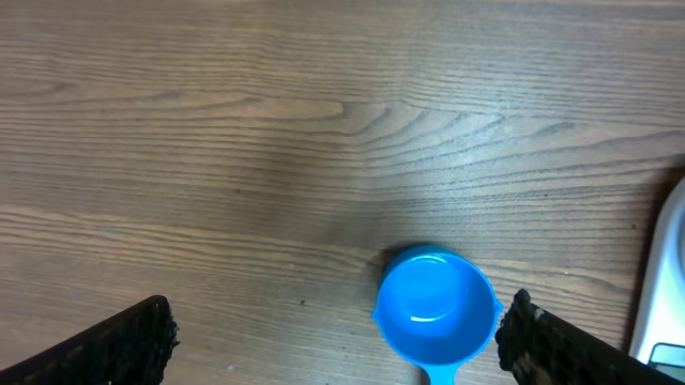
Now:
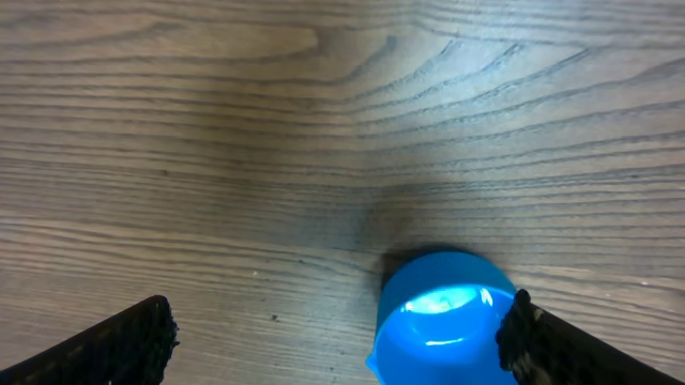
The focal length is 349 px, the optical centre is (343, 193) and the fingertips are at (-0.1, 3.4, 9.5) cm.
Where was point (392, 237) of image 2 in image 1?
[389, 237]
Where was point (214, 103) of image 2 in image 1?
[276, 145]
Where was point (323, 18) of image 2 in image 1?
[347, 97]
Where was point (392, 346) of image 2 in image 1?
[389, 316]
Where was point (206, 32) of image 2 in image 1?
[276, 103]
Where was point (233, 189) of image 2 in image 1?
[282, 202]
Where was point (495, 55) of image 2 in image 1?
[449, 119]
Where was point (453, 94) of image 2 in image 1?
[426, 142]
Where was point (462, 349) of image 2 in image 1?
[442, 323]
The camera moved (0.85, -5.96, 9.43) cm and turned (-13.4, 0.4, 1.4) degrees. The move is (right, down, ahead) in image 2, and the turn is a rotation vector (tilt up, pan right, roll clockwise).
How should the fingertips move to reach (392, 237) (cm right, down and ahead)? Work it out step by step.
Same point in image 1: (389, 237)
Lens distortion: small
With the camera's turn undone = (389, 237) rotated by (13.4, -0.4, -1.4) degrees = (386, 154)
Disparity in y = 154 − 237 = -83 px
Pixels from centre = 154 − 193 = -39 px
Depth = (focal length × move down − pixels from centre × move ahead) ÷ disparity = (349 × (-5.96) − (-39) × 9.43) ÷ (-83) = (-2080.04 − (-367.77)) ÷ (-83) = -1712.27 ÷ (-83) = 20.6 cm
Right of the camera = (x − centre x) × depth ÷ focal length = (392 − 343) × 20.6 ÷ 349 = 2.9 cm
Down from the camera = (y − centre y) × depth ÷ focal length = (237 − 193) × 20.6 ÷ 349 = 2.6 cm
Offset = (right, down, depth) − fingertips = (2.9, 2.6, 20.6) − (-0.1, 3.4, 9.5) = (3.0, -0.8, 11.1) cm
If I closed now, would that point be between the fingertips? no
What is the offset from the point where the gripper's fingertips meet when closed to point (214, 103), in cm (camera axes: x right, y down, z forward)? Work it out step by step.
Same point in image 1: (276, 145)
Lens distortion: small
With the camera's turn undone = (276, 145) rotated by (13.4, -0.4, -1.4) degrees = (267, 59)
Disparity in x = 267 − 214 = 53 px
Pixels from centre = 267 − 343 = -76 px
Depth = (focal length × move right − pixels from centre × move ahead) ÷ disparity = (349 × 0.85 − (-76) × 9.43) ÷ 53 = (296.65 − (-716.68)) ÷ 53 = 1013.33 ÷ 53 = 19.1 cm
Right of the camera = (x − centre x) × depth ÷ focal length = (214 − 343) × 19.1 ÷ 349 = -7.1 cm
Down from the camera = (y − centre y) × depth ÷ focal length = (103 − 193) × 19.1 ÷ 349 = -4.9 cm
Offset = (right, down, depth) − fingertips = (-7.1, -4.9, 19.1) − (-0.1, 3.4, 9.5) = (-7.0, -8.3, 9.6) cm
If I closed now, would that point be between the fingertips? no
